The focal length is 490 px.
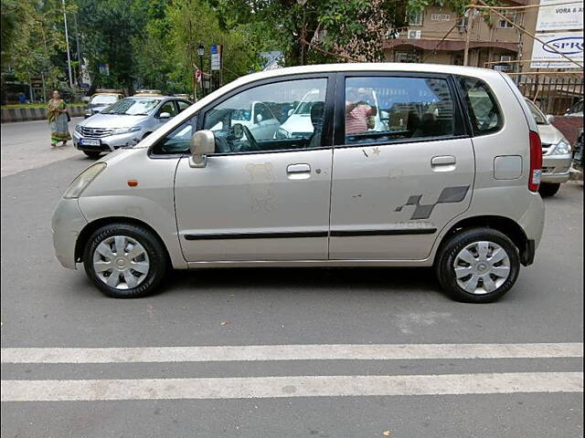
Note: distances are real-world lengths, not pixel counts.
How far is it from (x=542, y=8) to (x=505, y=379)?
14930 mm

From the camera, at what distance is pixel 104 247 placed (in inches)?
160

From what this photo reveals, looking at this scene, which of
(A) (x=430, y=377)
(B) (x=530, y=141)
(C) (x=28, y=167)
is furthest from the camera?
(C) (x=28, y=167)

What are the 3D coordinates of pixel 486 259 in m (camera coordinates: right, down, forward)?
(1.61, 0.34, 4.03)

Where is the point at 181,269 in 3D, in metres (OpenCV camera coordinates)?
(-1.04, 0.47, 4.54)

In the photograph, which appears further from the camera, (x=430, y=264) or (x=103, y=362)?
(x=430, y=264)

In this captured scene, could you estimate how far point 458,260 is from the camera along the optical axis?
404 centimetres

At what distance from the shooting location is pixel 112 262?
408cm

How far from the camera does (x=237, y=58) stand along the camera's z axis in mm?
34250

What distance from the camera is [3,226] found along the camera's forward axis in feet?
20.5

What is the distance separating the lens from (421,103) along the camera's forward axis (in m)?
3.95

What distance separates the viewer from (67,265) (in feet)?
13.6

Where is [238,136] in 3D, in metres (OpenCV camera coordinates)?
(-0.45, -0.68, 4.03)

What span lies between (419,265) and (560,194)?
250 inches

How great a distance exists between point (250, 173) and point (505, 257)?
2206 mm

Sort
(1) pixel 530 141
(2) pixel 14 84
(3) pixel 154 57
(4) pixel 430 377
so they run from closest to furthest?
1. (2) pixel 14 84
2. (4) pixel 430 377
3. (1) pixel 530 141
4. (3) pixel 154 57

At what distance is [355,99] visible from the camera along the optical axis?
13.0 ft

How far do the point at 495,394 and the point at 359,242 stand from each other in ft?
5.12

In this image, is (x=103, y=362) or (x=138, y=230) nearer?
(x=103, y=362)

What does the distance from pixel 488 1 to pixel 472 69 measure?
9.20 metres

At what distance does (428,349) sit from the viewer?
340 cm

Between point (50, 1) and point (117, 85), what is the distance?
50.2 metres

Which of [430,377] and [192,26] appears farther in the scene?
[192,26]
